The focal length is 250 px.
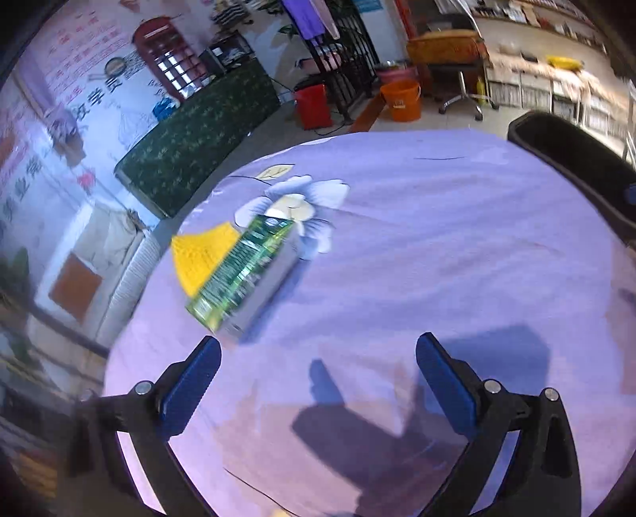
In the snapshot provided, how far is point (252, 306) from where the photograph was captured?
203mm

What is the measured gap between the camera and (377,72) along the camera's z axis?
1.488 metres

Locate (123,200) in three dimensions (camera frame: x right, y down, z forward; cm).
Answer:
(-194.3, -67.2, 177.6)

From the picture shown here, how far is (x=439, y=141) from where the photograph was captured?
23.1 centimetres

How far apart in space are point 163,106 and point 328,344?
2.756 m

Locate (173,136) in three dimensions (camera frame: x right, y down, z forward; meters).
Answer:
(-1.288, -1.167, 1.651)

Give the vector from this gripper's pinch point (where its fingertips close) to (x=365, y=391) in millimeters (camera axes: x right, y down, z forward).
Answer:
(32, 48, 17)

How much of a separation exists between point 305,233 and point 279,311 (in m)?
0.082

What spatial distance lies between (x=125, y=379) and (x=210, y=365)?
0.292 metres

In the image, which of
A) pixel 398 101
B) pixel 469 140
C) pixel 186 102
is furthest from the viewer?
pixel 186 102

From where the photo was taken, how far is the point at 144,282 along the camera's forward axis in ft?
3.476

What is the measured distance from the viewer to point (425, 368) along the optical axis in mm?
96

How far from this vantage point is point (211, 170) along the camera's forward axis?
2.027 metres

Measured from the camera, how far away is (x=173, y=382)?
6.7cm

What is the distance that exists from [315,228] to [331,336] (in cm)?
11.0

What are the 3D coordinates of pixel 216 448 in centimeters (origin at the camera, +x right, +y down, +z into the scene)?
(-9.2, 16.1, 16.0)

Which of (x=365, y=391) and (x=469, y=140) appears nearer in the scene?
(x=365, y=391)

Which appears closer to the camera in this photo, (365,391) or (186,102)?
(365,391)

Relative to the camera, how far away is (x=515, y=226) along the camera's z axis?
0.492 ft

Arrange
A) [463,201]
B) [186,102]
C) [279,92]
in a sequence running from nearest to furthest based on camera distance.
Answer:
1. [463,201]
2. [186,102]
3. [279,92]

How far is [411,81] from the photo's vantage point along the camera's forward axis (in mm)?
1294

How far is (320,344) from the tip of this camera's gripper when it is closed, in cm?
5.7

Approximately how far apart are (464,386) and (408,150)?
0.838ft

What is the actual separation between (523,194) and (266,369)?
281 millimetres

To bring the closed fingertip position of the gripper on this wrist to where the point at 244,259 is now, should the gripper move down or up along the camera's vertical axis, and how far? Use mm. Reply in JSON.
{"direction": "up", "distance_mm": 43}

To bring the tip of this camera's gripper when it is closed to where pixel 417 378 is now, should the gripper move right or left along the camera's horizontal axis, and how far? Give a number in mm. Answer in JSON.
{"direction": "right", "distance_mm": 63}
